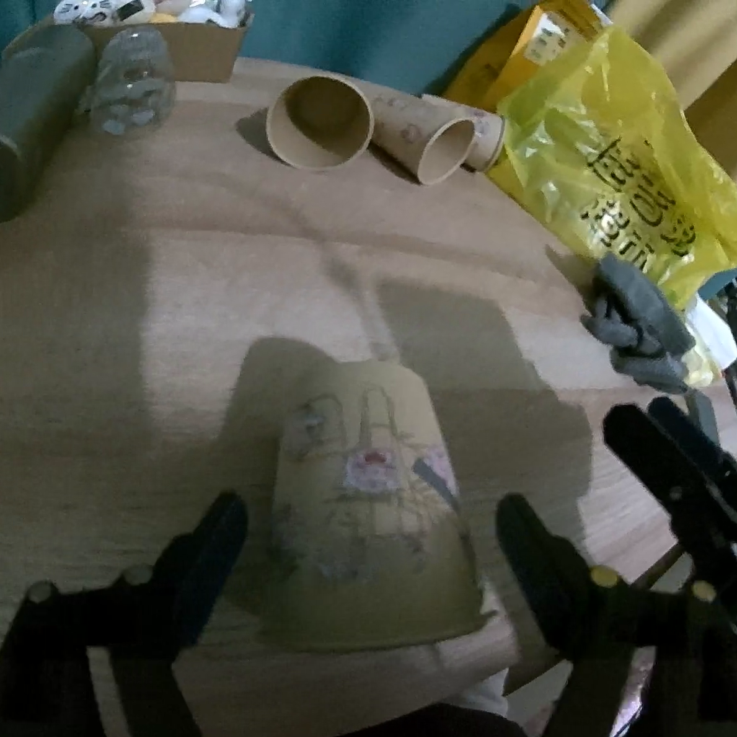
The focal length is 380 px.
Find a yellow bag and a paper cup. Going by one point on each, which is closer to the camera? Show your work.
Yellow bag: pixel (602, 158), depth ≈ 28.0 cm
Paper cup: pixel (371, 555), depth ≈ 8.6 cm
Depths: 8.6 < 28.0
Answer: paper cup
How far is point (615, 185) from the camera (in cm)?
29.2
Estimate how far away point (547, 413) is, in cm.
22.1
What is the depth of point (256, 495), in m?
0.139
